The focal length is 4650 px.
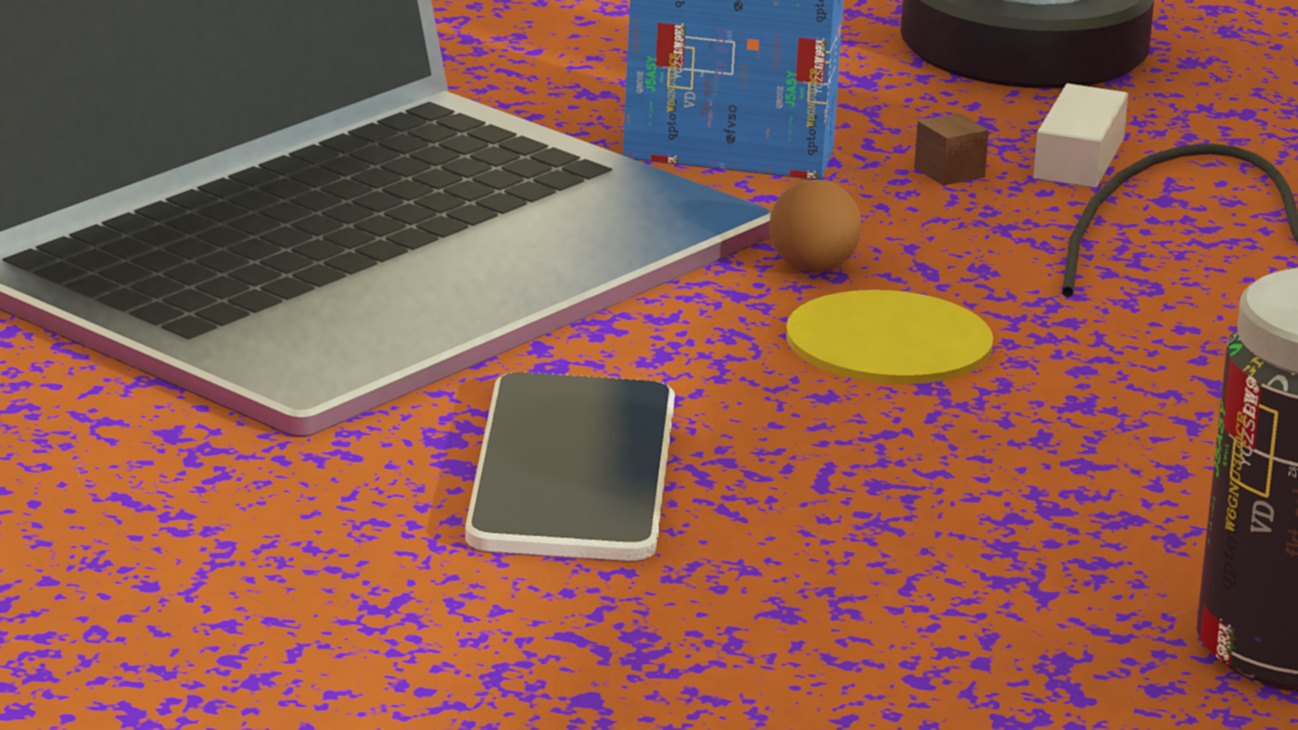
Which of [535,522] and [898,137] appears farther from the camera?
[898,137]

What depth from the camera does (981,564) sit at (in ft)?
5.784

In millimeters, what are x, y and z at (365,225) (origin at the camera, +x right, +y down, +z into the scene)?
(-122, -60, 2000)

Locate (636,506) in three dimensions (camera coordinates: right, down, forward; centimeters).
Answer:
(-0.5, 5.4, 177.6)

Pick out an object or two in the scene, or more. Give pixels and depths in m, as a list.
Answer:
- ball (815,225): 1.985 m
- box (1080,135): 2.104 m

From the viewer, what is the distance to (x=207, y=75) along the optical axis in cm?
204.0

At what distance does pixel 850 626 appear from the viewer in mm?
1712

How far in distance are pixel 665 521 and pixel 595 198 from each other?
291mm

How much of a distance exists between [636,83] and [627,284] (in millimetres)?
163

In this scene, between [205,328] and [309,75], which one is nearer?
[205,328]

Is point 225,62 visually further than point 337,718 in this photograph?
Yes

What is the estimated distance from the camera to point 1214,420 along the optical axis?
1891 mm

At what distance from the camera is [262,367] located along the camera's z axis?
73.46 inches

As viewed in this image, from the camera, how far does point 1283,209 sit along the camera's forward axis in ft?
6.884

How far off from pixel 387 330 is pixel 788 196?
7.80 inches

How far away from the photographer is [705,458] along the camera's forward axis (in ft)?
6.025

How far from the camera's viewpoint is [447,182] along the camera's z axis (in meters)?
2.047

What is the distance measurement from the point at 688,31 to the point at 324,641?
19.40 inches
